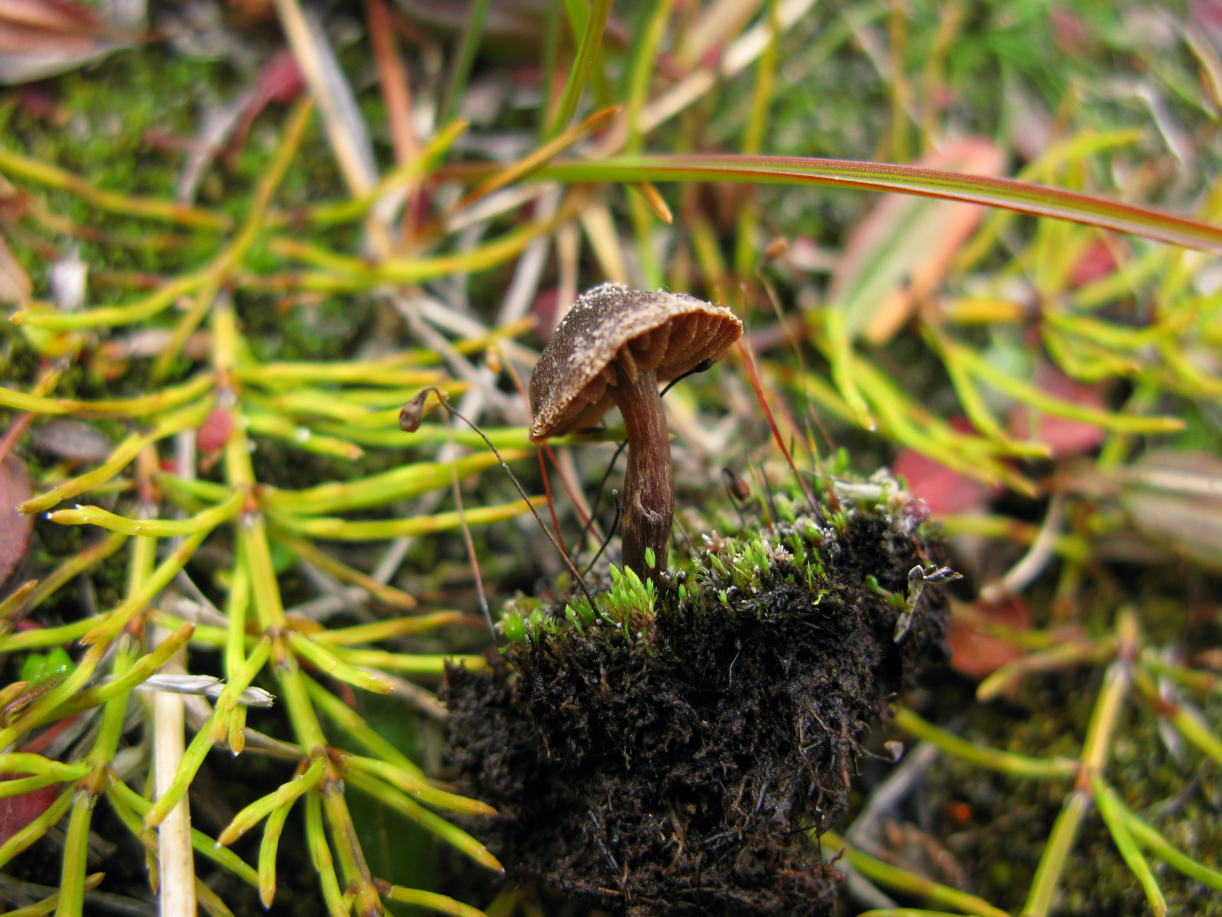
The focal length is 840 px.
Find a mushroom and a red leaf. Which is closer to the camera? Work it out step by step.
Mushroom: at (628, 379), depth ~ 6.4 cm
Red leaf: at (942, 481), depth ~ 9.2 cm
Comparison: 6.4 < 9.2
Closer: mushroom
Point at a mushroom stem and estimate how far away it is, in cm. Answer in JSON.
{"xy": [644, 472], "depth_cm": 6.6}
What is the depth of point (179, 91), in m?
0.102
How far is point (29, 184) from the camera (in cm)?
9.2
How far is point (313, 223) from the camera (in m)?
0.097
